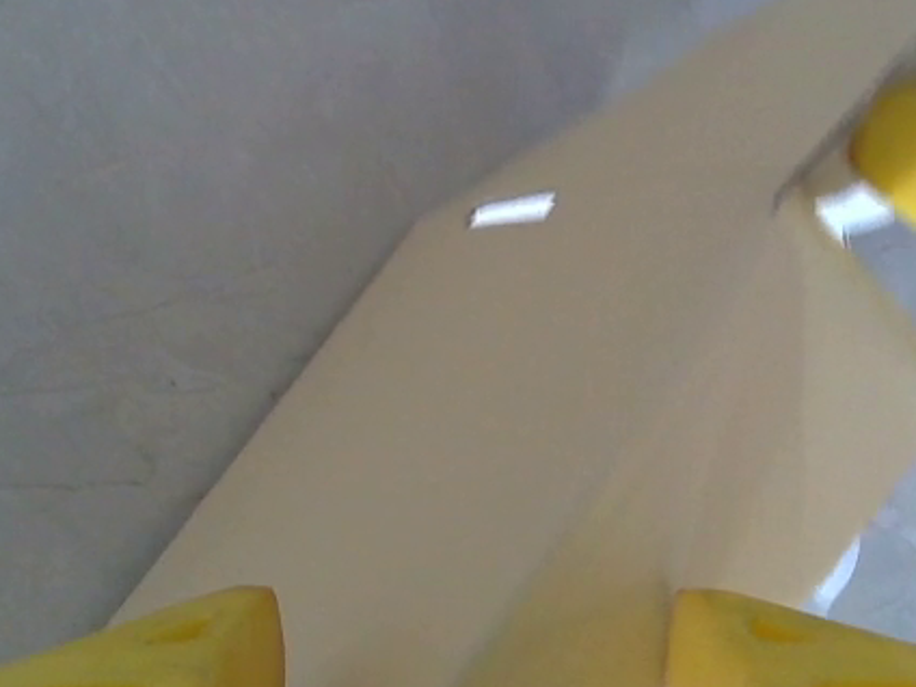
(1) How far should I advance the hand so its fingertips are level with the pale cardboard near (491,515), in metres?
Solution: Only counting the approach direction, the pale cardboard near (491,515) is forward of the fingertip plane by 0.015 m.
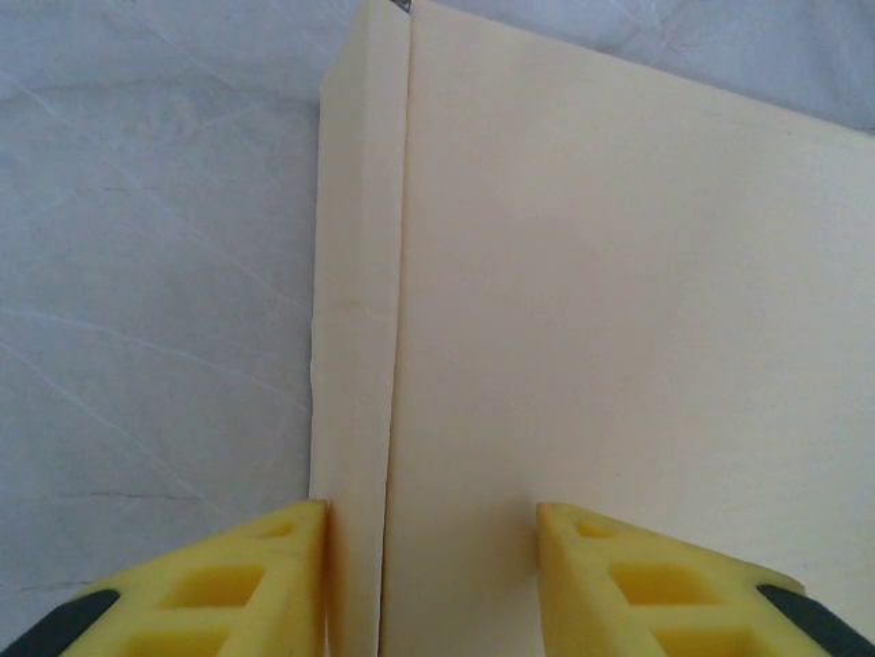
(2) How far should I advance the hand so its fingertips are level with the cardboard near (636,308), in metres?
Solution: Only counting the approach direction, the cardboard near (636,308) is forward of the fingertip plane by 0.037 m.
